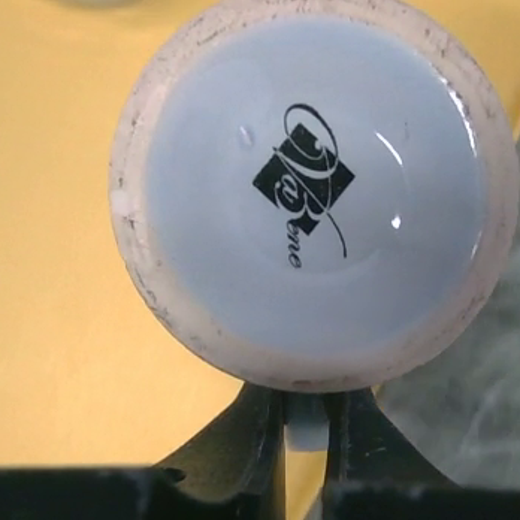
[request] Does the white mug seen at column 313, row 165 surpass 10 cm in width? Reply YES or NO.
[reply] NO.
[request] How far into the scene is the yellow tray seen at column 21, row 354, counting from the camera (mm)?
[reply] It's about 202 mm away.
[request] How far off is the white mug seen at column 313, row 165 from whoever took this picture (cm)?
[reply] About 9.2 cm from the camera.
